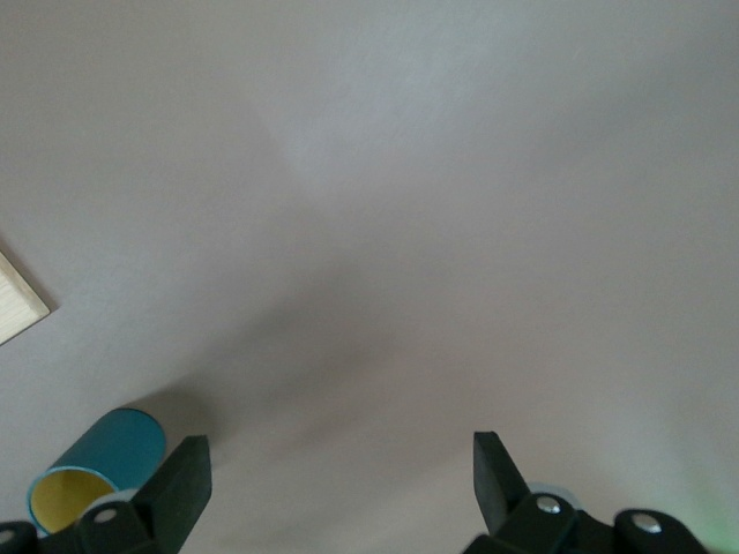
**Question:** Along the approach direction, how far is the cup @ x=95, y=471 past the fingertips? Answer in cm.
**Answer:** Ignoring sideways offset, the cup @ x=95, y=471 is ahead of the fingertips along the tool axis by 18.7 centimetres.

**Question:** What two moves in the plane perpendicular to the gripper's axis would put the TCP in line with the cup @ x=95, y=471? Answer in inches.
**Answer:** The alignment correction needed for the cup @ x=95, y=471 in the gripper's own frame is 8.4 inches left and 4.7 inches down.

